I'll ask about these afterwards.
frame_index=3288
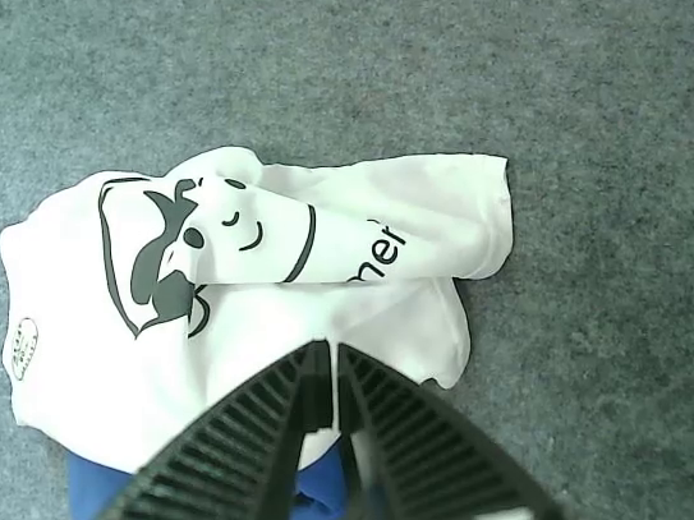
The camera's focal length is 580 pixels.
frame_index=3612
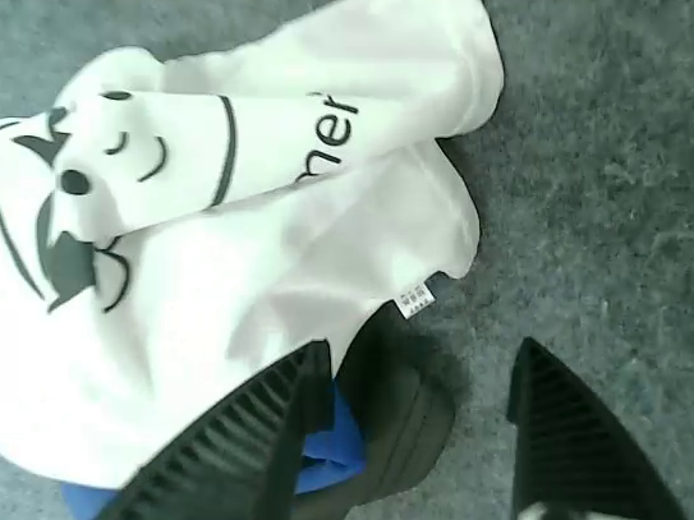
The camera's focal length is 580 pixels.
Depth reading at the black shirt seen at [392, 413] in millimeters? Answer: 218 millimeters, roughly.
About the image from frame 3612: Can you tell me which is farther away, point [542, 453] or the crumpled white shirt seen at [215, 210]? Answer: The crumpled white shirt seen at [215, 210] is more distant.
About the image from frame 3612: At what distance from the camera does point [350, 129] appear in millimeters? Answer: That's 202 millimeters.
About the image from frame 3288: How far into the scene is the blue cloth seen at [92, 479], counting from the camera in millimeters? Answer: 286 millimeters from the camera.
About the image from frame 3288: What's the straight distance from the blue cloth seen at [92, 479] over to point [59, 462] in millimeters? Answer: Just about 46 millimeters.
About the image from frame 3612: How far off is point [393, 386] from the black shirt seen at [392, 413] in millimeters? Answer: About 10 millimeters, straight-line.
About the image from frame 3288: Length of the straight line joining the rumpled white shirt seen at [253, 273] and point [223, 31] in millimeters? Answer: The distance is about 185 millimeters.
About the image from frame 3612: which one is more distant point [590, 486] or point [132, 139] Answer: It's point [132, 139].
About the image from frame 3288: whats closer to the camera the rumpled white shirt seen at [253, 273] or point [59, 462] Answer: the rumpled white shirt seen at [253, 273]
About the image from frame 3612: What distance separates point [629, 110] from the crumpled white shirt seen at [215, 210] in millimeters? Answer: That's roughly 162 millimeters.
